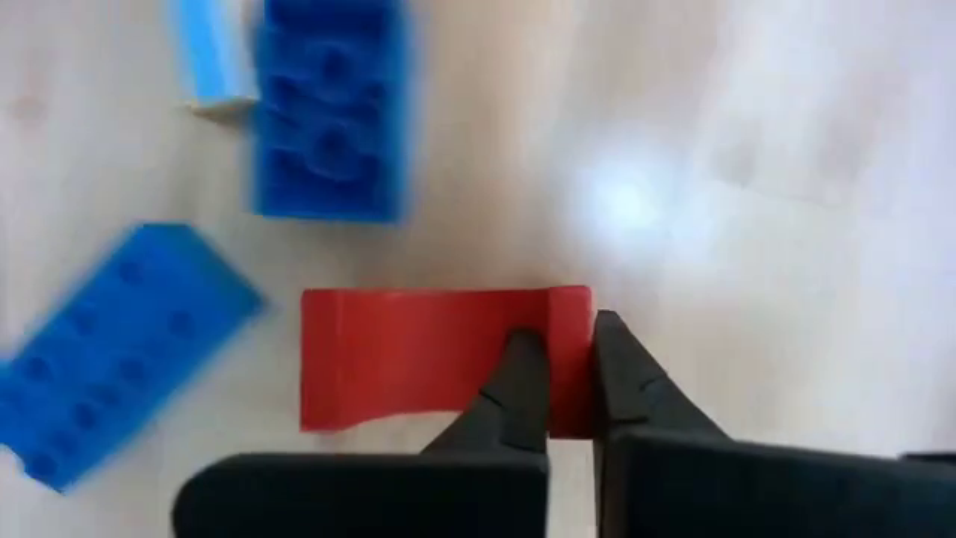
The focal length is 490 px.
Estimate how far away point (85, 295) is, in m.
0.114
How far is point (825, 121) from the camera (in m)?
0.127
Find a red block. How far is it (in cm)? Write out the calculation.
Pixel: (433, 359)
Edges: (446, 410), (448, 290)
Apparent size = √((448 − 446)² + (410 − 290)²) = 120 px
Real size ≈ 2.6 cm
Depth = focal length × real size / apparent size = 490 × 2.6 / 120 = 10.6 cm
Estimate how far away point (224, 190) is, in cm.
12.8
